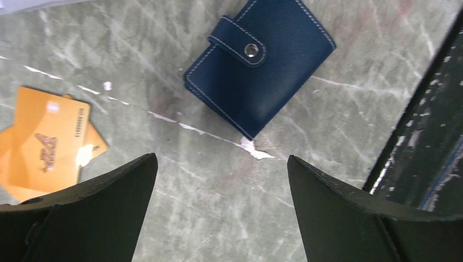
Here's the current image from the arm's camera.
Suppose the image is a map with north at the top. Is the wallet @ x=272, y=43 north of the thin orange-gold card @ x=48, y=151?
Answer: Yes
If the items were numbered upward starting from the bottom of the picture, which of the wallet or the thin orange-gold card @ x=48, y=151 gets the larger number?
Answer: The wallet
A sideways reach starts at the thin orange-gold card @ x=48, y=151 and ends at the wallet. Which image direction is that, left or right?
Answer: Right
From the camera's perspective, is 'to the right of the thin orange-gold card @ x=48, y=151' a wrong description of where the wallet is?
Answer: No
